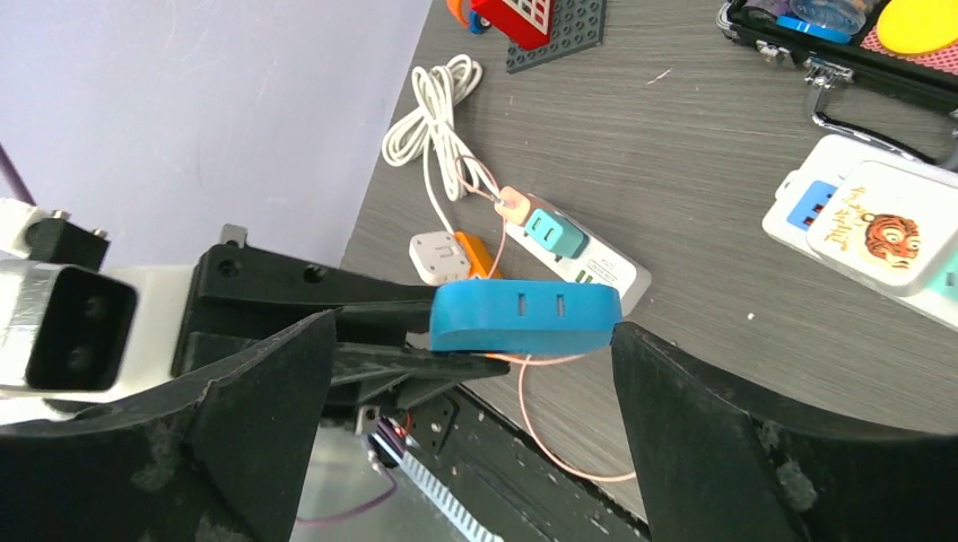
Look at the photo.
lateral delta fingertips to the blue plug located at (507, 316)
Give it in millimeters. 12 mm to the right
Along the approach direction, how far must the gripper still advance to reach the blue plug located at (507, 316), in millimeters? ~8 mm
